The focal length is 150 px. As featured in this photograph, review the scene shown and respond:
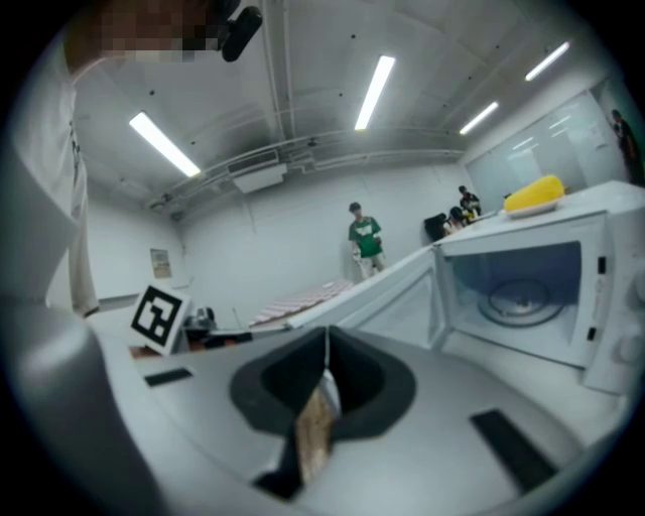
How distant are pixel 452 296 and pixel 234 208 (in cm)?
366.8

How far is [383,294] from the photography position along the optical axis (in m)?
0.24

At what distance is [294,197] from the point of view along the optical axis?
3.10m

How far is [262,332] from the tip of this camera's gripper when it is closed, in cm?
9.2

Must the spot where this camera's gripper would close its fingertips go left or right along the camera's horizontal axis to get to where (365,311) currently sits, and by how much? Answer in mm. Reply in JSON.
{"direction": "right", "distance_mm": 66}

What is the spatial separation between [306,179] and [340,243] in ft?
5.26

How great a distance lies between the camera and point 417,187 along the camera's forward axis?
3463 mm

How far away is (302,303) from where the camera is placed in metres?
1.32

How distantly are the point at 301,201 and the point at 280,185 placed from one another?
600mm

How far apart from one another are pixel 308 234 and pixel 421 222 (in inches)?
109.33

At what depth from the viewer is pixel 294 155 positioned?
99.78 inches

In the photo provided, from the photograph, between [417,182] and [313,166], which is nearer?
[313,166]

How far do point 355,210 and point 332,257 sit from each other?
3.419 ft

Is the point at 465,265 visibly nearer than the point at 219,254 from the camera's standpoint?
Yes

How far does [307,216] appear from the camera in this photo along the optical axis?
3.10 metres

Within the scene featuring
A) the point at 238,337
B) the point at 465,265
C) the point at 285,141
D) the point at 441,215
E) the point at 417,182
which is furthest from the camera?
the point at 417,182

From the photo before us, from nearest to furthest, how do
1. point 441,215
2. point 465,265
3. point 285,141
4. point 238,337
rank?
1. point 238,337
2. point 465,265
3. point 285,141
4. point 441,215

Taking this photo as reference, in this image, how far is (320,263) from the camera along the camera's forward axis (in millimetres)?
3043

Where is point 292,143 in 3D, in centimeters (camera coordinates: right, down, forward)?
(-66.9, -226.8, 264.5)

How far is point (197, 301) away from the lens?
2.67 meters

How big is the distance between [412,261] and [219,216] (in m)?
3.71

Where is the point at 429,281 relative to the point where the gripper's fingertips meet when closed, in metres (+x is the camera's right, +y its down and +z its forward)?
(0.245, 0.007, 0.199)

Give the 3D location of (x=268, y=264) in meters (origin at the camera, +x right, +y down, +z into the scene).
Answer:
(-1.145, 0.186, 2.930)

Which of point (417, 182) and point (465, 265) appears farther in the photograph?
point (417, 182)

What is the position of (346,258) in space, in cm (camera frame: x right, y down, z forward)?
(42.1, 6.6, 310.7)

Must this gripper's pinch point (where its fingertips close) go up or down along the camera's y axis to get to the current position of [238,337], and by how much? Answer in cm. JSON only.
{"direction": "down", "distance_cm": 3.7}

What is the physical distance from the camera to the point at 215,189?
104.47 inches
